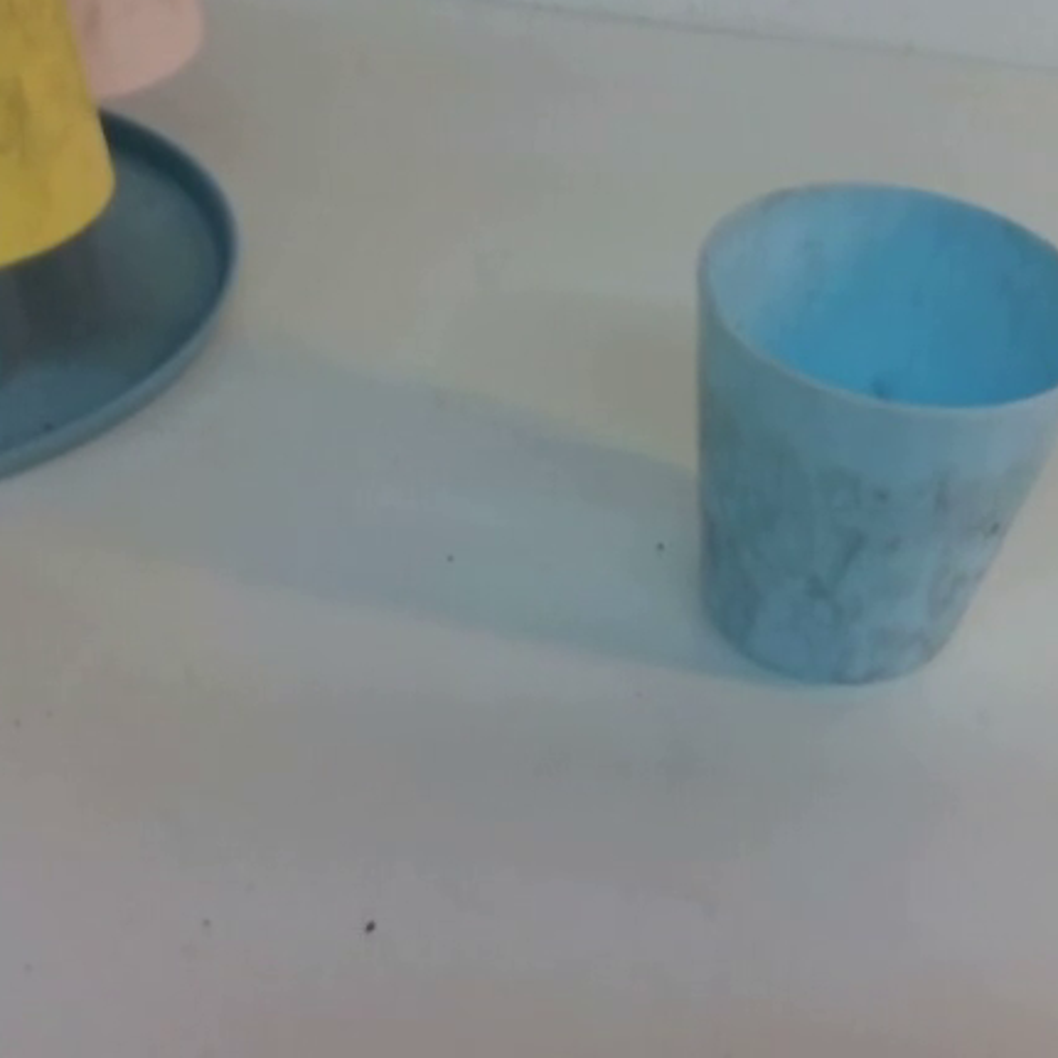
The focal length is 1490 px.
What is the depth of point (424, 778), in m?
0.296
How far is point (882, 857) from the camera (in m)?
0.294
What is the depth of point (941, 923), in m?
0.284
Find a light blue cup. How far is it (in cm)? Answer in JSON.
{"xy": [889, 429], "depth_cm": 25.9}
